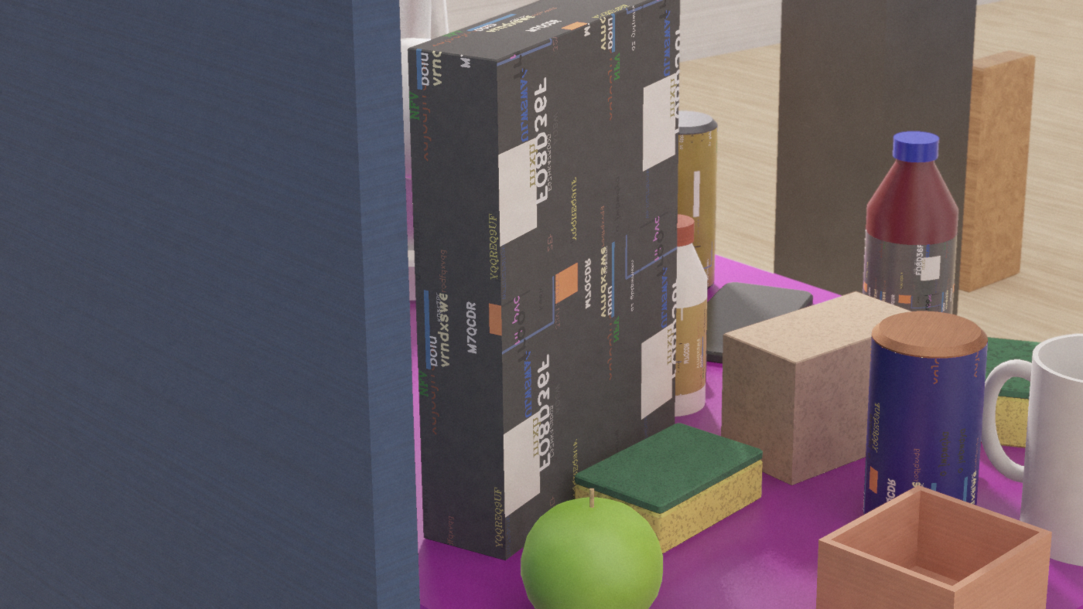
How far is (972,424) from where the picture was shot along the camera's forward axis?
1.216m

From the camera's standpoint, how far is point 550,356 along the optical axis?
4.008ft

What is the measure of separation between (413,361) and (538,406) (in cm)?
30.3

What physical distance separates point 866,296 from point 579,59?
0.304 metres

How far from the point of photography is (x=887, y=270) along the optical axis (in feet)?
4.746

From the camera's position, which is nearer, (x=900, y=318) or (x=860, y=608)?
(x=860, y=608)

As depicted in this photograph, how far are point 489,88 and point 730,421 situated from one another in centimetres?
32.3

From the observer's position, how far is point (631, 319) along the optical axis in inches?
51.25

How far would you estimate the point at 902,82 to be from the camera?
268.7cm

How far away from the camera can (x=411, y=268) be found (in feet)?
5.265

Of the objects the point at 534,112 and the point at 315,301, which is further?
the point at 534,112

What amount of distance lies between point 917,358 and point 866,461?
0.085 meters

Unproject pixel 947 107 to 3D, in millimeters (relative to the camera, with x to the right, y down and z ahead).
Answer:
(528, -256, 2764)

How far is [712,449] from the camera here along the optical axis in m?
1.282

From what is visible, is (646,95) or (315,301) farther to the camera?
(646,95)

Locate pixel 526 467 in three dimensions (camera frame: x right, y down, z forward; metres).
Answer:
(-0.009, 0.094, 1.220)

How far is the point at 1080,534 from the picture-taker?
1201 millimetres

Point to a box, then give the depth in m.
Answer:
(802, 386), 1.290 m
